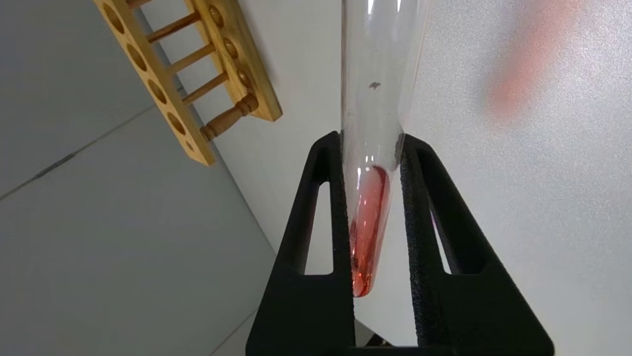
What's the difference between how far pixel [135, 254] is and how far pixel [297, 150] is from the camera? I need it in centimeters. 16.3
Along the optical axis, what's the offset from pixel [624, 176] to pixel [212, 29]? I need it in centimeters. 17.0
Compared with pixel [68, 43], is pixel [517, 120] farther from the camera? No
